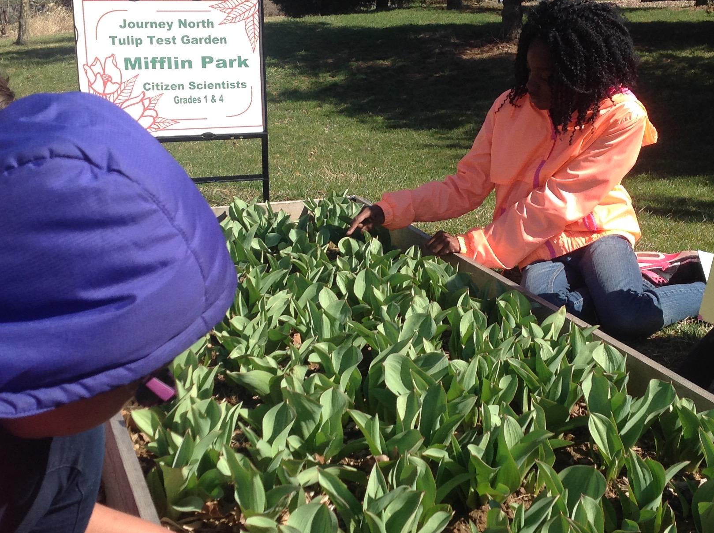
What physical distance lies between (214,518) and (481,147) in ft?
8.20

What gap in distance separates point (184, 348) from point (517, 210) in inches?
118

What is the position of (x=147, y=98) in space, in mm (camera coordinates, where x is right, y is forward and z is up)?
(-1209, 5335, 967)

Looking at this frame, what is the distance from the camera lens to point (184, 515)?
2.37 metres

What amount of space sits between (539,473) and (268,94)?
12.7 m

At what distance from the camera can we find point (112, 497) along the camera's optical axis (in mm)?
2635

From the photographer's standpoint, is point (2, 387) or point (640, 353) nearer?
point (2, 387)

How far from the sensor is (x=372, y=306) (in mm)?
3508

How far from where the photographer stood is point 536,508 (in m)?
2.00

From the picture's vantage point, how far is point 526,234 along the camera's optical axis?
12.9ft

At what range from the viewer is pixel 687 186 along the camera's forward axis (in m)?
8.44

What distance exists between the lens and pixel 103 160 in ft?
3.43

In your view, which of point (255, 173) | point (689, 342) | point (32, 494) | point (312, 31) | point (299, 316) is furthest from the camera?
point (312, 31)

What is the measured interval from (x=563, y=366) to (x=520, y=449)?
23.5 inches

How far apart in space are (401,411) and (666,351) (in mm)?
1932

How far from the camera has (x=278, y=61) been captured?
16.2m

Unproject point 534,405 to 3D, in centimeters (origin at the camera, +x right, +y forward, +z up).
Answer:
(52, 264, -41)

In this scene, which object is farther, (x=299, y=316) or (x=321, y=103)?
(x=321, y=103)

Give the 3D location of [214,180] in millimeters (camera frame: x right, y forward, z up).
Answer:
(-907, 5885, 552)

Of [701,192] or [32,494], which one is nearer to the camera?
[32,494]

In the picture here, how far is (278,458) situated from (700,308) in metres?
2.07

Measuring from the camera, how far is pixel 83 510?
163 centimetres

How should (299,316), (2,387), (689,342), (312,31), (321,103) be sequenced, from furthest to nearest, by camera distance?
1. (312,31)
2. (321,103)
3. (689,342)
4. (299,316)
5. (2,387)
